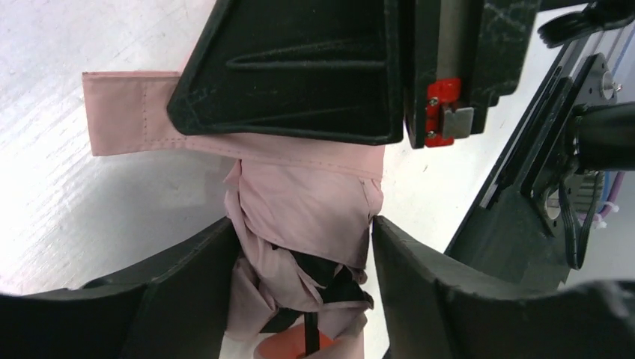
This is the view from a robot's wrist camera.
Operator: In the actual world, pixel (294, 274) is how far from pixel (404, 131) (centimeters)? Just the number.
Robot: 12.5
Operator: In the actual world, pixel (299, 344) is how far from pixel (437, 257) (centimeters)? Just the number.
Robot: 7.7
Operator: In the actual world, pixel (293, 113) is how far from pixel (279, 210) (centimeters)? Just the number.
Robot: 3.5
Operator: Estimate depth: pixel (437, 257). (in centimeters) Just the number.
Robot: 9.3
